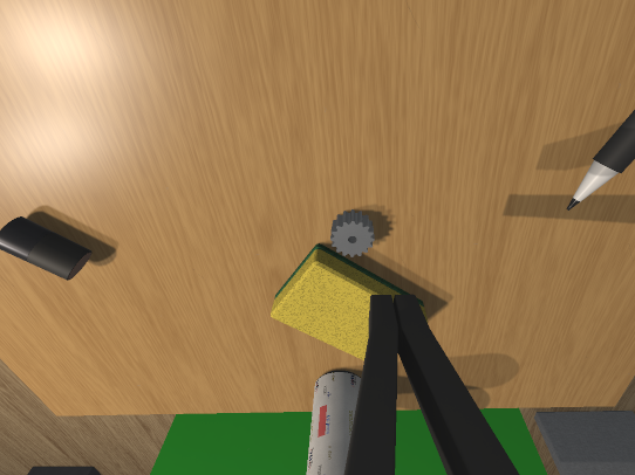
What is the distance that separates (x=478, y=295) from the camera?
0.271 meters

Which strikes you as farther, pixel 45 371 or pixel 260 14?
pixel 45 371

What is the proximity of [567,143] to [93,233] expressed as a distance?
338 mm

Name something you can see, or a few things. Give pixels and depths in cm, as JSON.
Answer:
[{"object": "can", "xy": [330, 435], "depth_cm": 28.8}, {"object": "sponge", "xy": [332, 300], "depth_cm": 25.3}, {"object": "gear", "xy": [352, 233], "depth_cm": 22.9}, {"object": "battery", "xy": [42, 247], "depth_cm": 25.1}]

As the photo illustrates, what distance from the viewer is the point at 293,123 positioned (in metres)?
0.205

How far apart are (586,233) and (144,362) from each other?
41.1cm

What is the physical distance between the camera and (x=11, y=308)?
32.5 cm

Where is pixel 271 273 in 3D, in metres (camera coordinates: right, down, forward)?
(-0.036, 0.028, 0.276)

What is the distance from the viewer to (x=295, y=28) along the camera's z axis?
0.176 metres

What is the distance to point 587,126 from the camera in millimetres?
189

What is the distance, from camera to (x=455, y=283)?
266mm

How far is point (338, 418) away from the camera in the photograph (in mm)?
299

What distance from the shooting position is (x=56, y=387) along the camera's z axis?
39.6 cm

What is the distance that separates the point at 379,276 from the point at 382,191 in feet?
0.248

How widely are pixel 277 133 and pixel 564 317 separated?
0.924ft

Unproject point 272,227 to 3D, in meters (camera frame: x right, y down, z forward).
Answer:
(-0.032, -0.008, 0.250)
